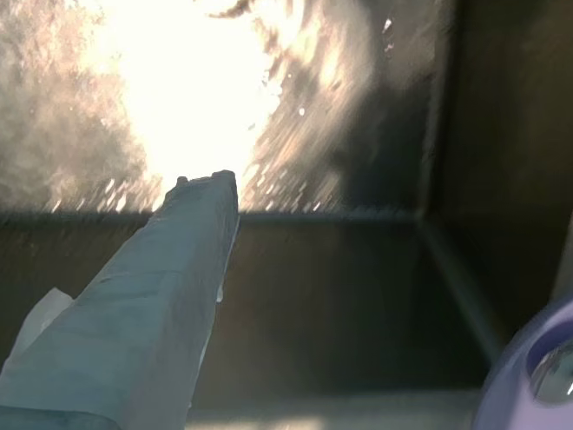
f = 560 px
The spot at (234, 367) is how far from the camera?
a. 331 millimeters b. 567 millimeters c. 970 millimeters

a. 331 millimeters

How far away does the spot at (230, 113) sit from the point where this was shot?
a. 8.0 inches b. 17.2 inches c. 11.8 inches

b. 17.2 inches

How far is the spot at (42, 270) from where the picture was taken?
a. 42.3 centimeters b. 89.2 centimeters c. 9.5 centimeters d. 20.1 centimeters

a. 42.3 centimeters

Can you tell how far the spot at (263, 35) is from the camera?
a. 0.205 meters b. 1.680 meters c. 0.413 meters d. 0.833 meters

c. 0.413 meters

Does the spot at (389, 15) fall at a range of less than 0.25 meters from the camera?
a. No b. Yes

a. No

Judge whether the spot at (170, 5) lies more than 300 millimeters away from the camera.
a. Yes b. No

a. Yes

